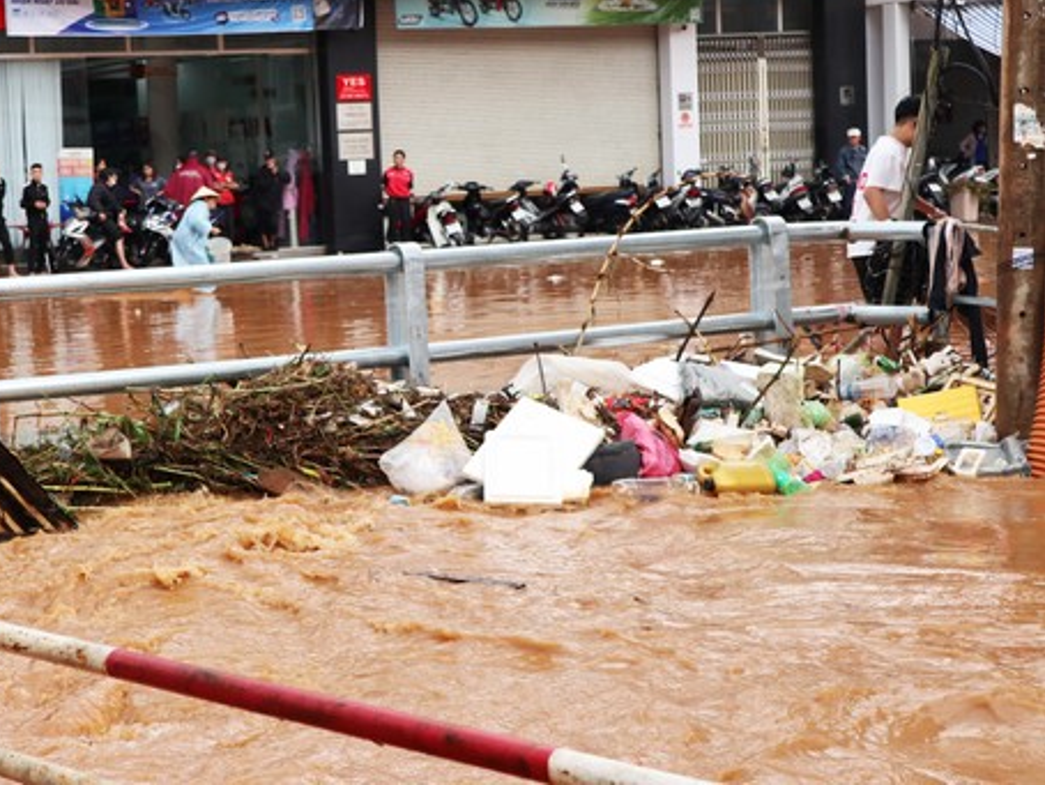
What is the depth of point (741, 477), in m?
8.633
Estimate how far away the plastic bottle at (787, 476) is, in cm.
871.1
